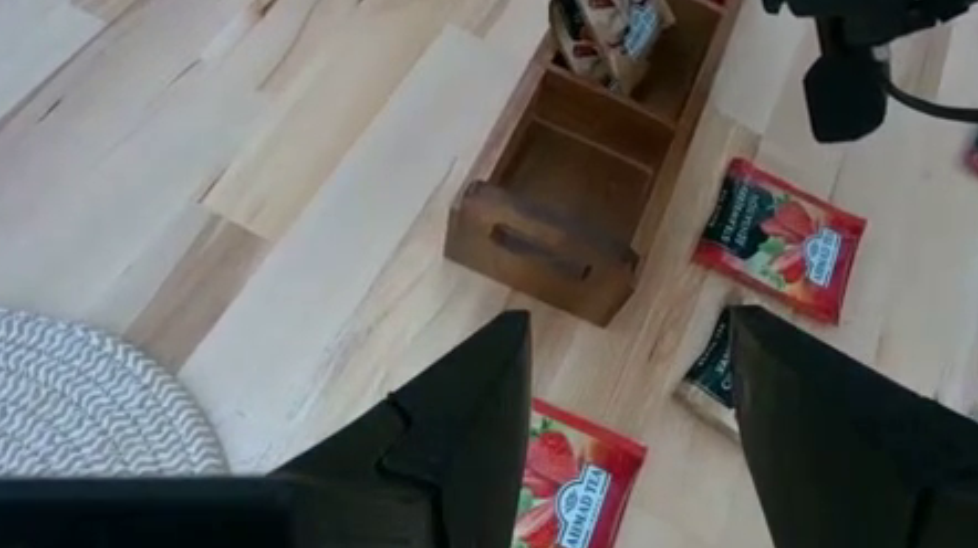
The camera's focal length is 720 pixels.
Operator: Would the test x > width / 2 evaluate to true for the round woven grey-white disc?
Robot: No.
Operator: Which way, right or left, should a helper shove the round woven grey-white disc, as seen by the camera, so the gap between it and the gripper shrinks?
Robot: Right.
Operator: To move the red sachet seen at (779, 241) off the picture by the shortest route, should it be slid left or right?
Robot: Right.
